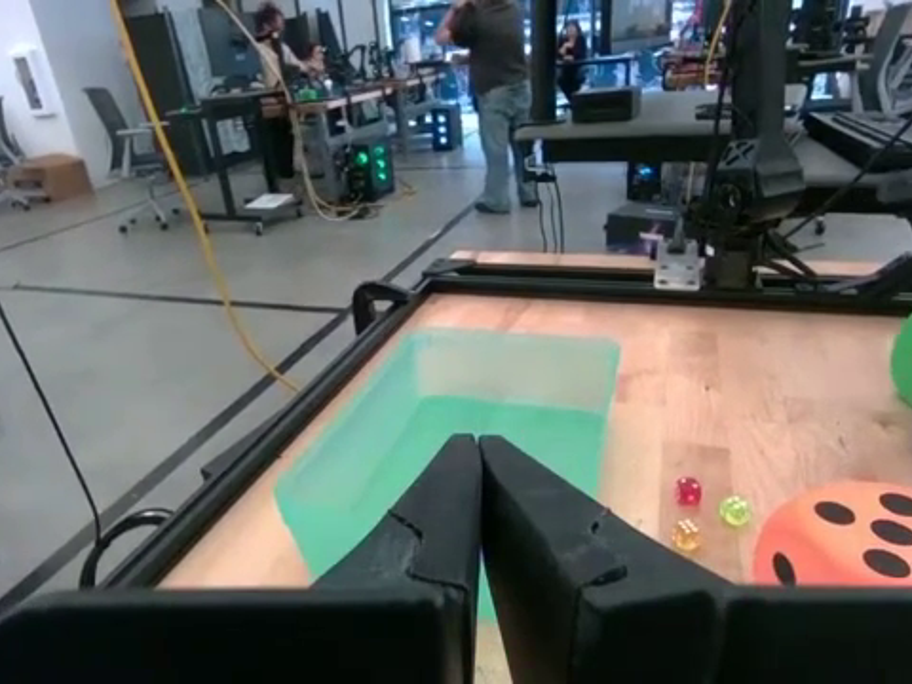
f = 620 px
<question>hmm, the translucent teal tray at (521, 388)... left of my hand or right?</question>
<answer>Pretty sure it's right.</answer>
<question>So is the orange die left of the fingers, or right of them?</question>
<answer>It's right for the orange die.</answer>
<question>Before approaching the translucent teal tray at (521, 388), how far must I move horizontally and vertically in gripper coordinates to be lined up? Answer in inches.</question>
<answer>Move the gripper 3.1 inches to the right and 6.5 inches down.</answer>
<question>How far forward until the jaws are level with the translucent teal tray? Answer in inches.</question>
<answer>Approx. 16.0 inches.</answer>
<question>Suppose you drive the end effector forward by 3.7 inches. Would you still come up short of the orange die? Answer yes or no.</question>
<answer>Yes</answer>
